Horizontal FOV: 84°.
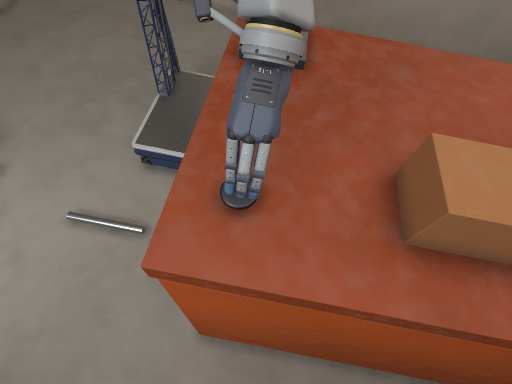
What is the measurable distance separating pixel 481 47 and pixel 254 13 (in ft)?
9.633

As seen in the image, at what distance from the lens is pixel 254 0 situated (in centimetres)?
25.9

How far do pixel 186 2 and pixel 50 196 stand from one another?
196.2cm

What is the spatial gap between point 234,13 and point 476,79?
7.364ft

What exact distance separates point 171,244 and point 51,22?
2.552 meters

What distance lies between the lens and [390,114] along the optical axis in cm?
56.1

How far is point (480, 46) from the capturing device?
2316 mm

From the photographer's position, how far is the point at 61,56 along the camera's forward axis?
74.98 inches

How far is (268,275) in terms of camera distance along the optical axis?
373mm

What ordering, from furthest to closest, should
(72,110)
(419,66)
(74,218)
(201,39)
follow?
1. (201,39)
2. (72,110)
3. (74,218)
4. (419,66)

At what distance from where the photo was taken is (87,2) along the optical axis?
2.263 metres

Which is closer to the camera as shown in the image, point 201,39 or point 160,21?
point 160,21

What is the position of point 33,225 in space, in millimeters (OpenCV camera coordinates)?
(-1011, 152, 1297)

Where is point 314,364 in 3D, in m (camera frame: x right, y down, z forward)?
(0.230, 0.678, 1.123)

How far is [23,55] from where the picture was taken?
6.145 feet

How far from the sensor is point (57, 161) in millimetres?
1483

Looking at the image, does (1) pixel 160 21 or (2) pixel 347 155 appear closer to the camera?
(2) pixel 347 155

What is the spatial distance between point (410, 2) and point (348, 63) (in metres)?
2.115

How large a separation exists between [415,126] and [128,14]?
2.476 m

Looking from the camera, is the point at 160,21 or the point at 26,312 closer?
the point at 26,312

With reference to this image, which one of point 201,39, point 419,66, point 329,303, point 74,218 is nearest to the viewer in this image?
point 329,303

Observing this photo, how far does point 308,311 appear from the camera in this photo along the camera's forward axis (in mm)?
418

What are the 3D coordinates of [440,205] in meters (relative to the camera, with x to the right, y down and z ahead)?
(0.226, 0.017, 0.350)
